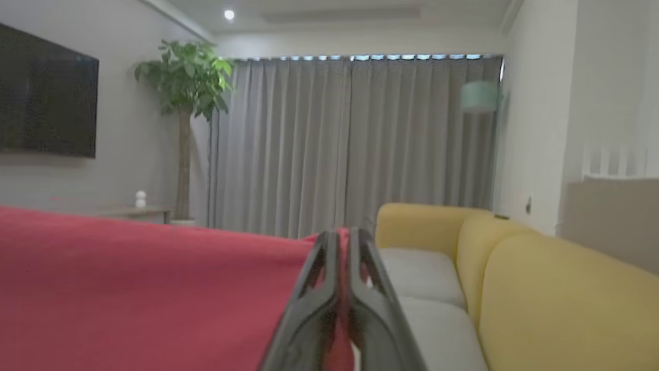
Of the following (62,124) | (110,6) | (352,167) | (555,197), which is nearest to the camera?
(555,197)

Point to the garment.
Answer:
[46, 318]

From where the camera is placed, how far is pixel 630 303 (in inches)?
21.34

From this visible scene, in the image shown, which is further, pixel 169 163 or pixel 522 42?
pixel 169 163

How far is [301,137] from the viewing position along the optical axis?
3.894 metres

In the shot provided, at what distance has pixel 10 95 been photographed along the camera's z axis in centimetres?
215.7

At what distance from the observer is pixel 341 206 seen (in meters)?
3.752

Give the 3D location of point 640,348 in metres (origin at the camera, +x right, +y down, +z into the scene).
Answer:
(0.391, 0.204, 0.433)

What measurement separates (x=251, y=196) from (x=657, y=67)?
3.433 m

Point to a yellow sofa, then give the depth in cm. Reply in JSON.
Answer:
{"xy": [613, 340], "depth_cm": 47.8}

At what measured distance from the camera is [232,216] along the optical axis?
4092mm

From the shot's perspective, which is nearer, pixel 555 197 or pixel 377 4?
pixel 555 197

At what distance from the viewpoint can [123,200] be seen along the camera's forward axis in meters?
3.070

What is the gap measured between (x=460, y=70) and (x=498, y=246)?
8.413 ft

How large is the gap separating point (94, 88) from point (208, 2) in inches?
54.75

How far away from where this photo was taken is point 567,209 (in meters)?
1.485

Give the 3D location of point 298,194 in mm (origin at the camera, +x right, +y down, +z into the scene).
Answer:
(-322, 101, 3892)

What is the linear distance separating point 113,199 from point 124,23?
1395 millimetres

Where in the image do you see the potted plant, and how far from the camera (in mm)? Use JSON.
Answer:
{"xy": [184, 79], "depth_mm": 3208}

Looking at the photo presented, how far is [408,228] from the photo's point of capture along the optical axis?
272.2 centimetres

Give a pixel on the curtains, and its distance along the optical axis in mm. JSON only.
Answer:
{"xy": [348, 144], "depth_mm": 3765}
